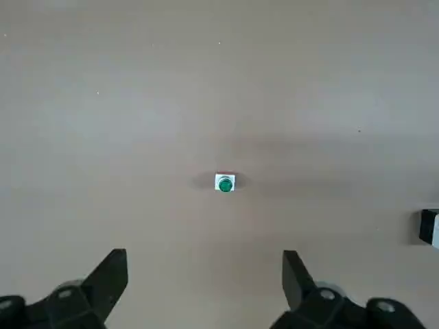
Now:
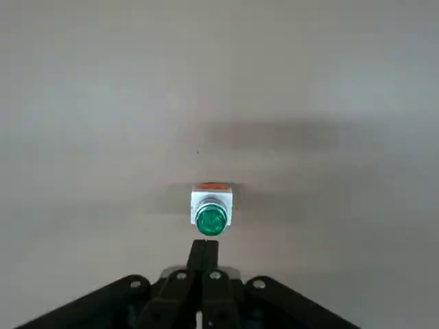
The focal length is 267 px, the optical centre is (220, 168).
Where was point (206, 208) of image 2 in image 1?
[223, 180]
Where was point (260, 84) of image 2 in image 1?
[248, 123]
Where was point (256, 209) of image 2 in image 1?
[247, 185]
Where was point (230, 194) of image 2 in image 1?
[233, 175]
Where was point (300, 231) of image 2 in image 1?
[269, 197]
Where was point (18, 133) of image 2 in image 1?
[129, 146]
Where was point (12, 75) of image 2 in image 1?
[128, 118]
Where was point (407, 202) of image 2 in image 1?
[324, 183]
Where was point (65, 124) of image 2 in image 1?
[152, 141]
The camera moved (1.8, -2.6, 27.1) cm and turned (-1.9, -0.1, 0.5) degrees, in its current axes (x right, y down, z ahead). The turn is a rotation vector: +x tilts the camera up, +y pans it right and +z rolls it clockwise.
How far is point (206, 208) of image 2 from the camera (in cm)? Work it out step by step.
Match in image 1: (223, 180)
Lens distortion: small
Without the rotation = (223, 180) rotated by (1.9, 0.1, -0.5) degrees = (224, 171)
Shift in y = 171 - 208 = -37 px
Pixels from centre = 171 - 168 = 3 px
Depth = (focal length * move down - pixels from centre * move ahead) / shift = (267 * (-2.6) - 3 * 27.1) / (-37) = (-694.2 - 81.3) / (-37) = -775.5 / (-37) = 21.0 cm
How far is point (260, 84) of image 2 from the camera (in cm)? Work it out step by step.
Match in image 1: (248, 123)
Lens distortion: small
Without the rotation = (248, 123) rotated by (1.9, 0.1, -0.5) degrees = (248, 114)
Shift in y = 114 - 84 = 30 px
Pixels from centre = 114 - 168 = -54 px
Depth = (focal length * move down - pixels from centre * move ahead) / shift = (267 * (-2.6) - (-54) * 27.1) / 30 = (-694.2 - (-1463.4)) / 30 = 769.2 / 30 = 25.6 cm
